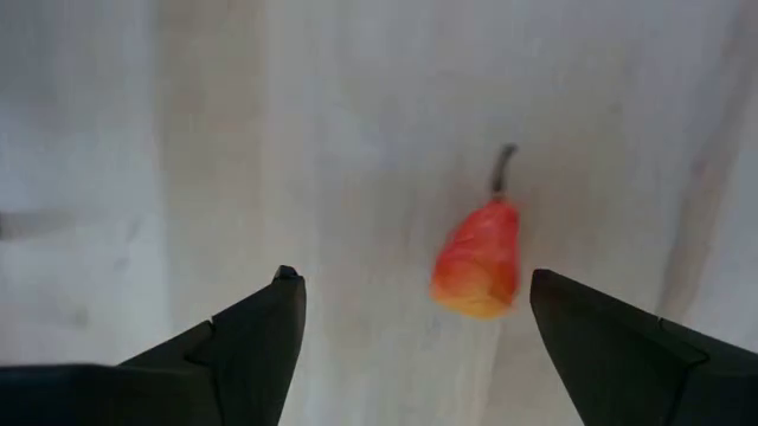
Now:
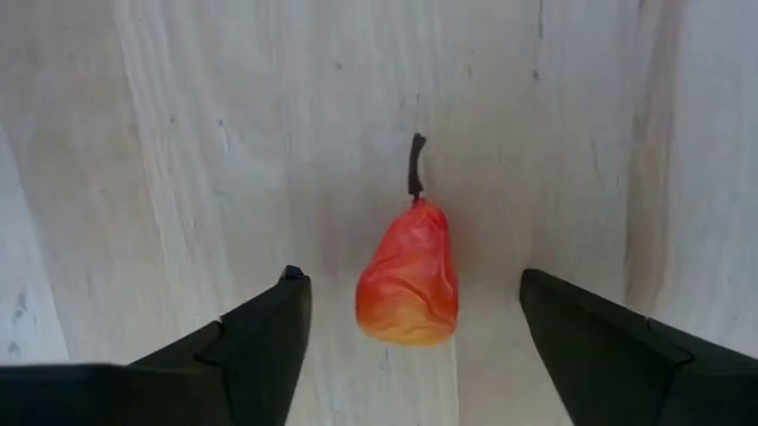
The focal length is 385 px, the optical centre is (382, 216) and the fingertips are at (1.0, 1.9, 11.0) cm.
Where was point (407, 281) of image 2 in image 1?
[476, 261]
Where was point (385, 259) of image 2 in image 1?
[461, 242]
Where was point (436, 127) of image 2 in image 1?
[524, 137]
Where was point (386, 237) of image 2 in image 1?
[465, 224]
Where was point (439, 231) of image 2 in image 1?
[514, 223]
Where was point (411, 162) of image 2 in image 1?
[497, 164]
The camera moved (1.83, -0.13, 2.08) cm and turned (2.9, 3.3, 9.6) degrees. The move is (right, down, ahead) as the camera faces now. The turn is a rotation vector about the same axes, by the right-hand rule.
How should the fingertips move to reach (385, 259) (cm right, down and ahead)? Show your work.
Match in image 1: (461, 242)
Lens distortion: small
With the camera's turn undone = (461, 242) rotated by (-2.9, -3.3, -9.6) degrees = (443, 250)
Parallax in x = 443 - 385 = 58 px
Pixels from centre = 443 - 382 = 61 px
Depth = (focal length * move right - pixels from centre * move ahead) / parallax = (385 * 1.83 - 61 * 2.08) / 58 = (704.55 - 126.88) / 58 = 577.67 / 58 = 10.0 cm
Right of the camera = (x - centre x) * depth / focal length = (385 - 382) * 10.0 / 385 = 0.1 cm
Down from the camera = (y - centre y) * depth / focal length = (259 - 216) * 10.0 / 385 = 1.1 cm
From the fingertips = (right, down, depth) - fingertips = (0.1, 1.1, 10.0) - (1.0, 1.9, 11.0) = (-0.9, -0.8, -1.0) cm
Between the fingers? maybe
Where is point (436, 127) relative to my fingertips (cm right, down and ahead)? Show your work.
Match in image 1: (524, 137)
Lens distortion: small
With the camera's turn undone = (524, 137) rotated by (-2.9, -3.3, -9.6) degrees = (485, 138)
Parallax in x = 485 - 436 = 49 px
Pixels from centre = 485 - 382 = 103 px
Depth = (focal length * move right - pixels from centre * move ahead) / parallax = (385 * 1.83 - 103 * 2.08) / 49 = (704.55 - 214.24) / 49 = 490.31 / 49 = 10.0 cm
Right of the camera = (x - centre x) * depth / focal length = (436 - 382) * 10.0 / 385 = 1.4 cm
Down from the camera = (y - centre y) * depth / focal length = (127 - 216) * 10.0 / 385 = -2.3 cm
From the fingertips = (right, down, depth) - fingertips = (1.4, -2.3, 10.0) - (1.0, 1.9, 11.0) = (0.4, -4.2, -1.0) cm
Between the fingers? no
